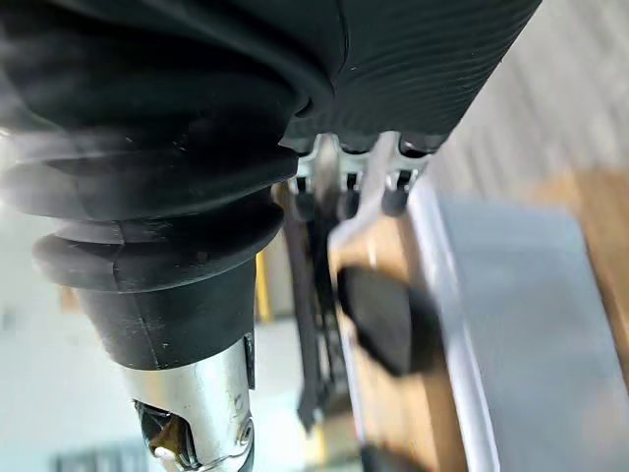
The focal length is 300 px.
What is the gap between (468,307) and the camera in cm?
41.9

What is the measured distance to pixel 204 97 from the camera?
0.048 m

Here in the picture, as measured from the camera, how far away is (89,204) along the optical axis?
0.048 metres

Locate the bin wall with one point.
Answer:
[511, 296]

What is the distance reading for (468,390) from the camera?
39.3 centimetres

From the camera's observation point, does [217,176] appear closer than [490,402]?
Yes

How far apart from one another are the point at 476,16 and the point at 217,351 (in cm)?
9.1

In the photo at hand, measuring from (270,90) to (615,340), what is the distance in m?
0.685

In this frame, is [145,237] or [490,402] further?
[490,402]

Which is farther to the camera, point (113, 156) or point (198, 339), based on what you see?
point (198, 339)

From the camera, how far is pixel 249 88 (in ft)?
0.170

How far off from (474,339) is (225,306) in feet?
1.437

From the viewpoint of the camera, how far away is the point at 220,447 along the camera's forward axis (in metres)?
0.080

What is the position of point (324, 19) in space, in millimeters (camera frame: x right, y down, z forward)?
(3, -40, 51)

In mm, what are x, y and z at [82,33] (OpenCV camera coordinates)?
(-30, -28, 38)

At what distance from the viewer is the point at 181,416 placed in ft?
0.238

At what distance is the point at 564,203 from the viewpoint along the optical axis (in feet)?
1.663

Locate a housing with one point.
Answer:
(379, 314)

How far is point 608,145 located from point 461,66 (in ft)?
2.448
